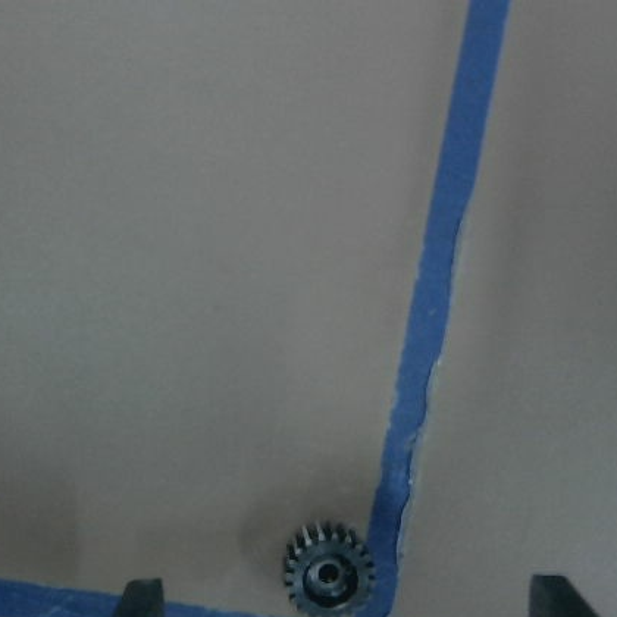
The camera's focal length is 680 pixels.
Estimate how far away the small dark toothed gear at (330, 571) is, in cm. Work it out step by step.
True size ≈ 2.2 cm
Opposite edges: (285, 571), (373, 571)
Size in the image = 373 - 285 = 88 px
Depth = focal length · true size / size in the image = 680 · 2.2 / 88 = 17.0 cm
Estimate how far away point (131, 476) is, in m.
0.17
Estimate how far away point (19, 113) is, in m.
0.16
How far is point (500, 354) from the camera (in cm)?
17.2
